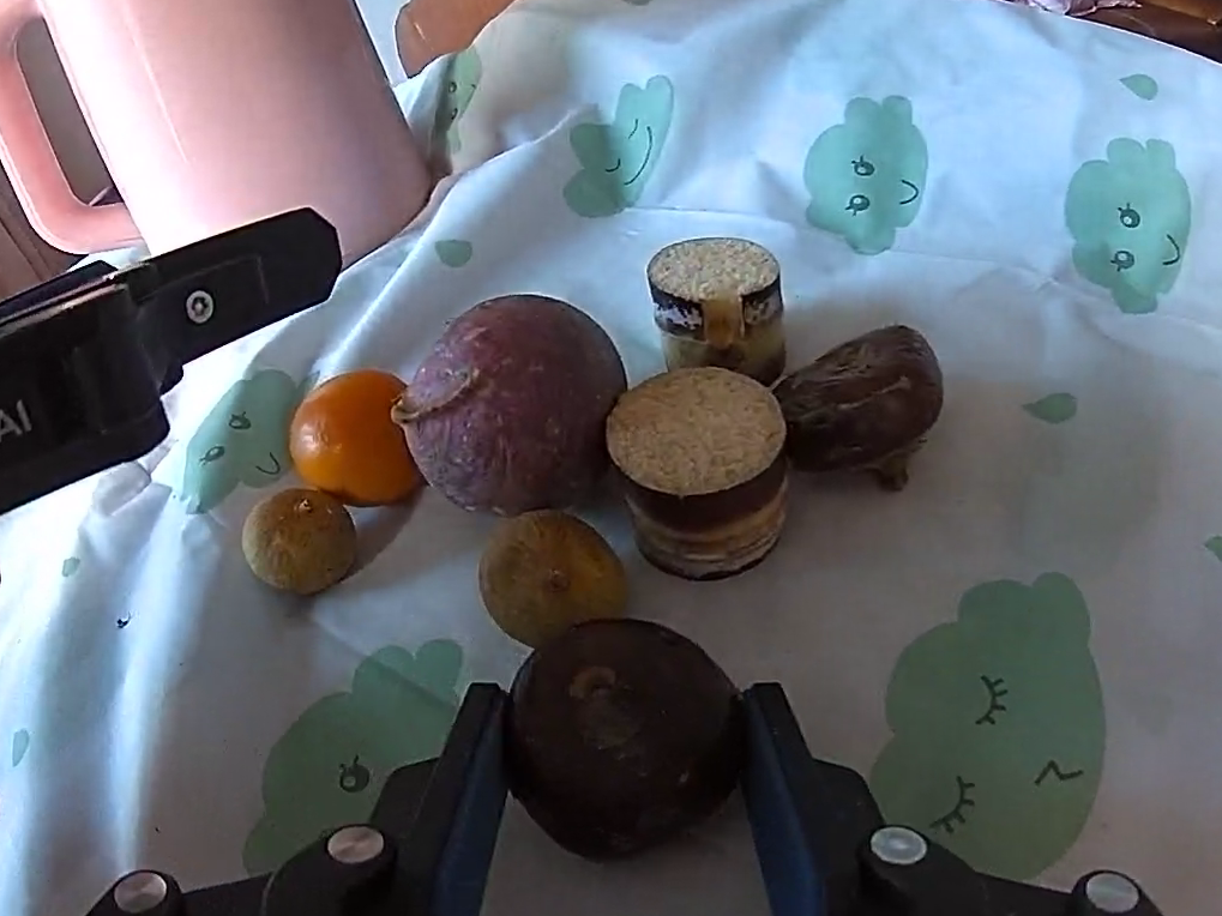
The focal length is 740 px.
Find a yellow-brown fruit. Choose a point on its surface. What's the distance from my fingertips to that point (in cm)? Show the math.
Where the fingertips would meet: pixel (625, 718), depth ≈ 12.9 cm
Yellow-brown fruit: pixel (552, 574), depth ≈ 13.1 cm
Ahead = object depth - fingertip depth = 13.1 - 12.9 = 0.2 cm
Right of the fingertips ≈ -1.3 cm
Down from the fingertips ≈ -2.6 cm
Total distance = √(ahead² + right² + down²) = √(0.2² + (-1.3)² + (-2.6)²) = 2.9 cm
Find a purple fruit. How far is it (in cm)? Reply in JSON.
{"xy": [516, 419], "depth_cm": 13.5}
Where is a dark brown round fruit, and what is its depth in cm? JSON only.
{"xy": [624, 730], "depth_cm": 10.5}
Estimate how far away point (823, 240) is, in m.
0.219
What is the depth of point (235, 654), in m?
0.155
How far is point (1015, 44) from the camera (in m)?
0.195
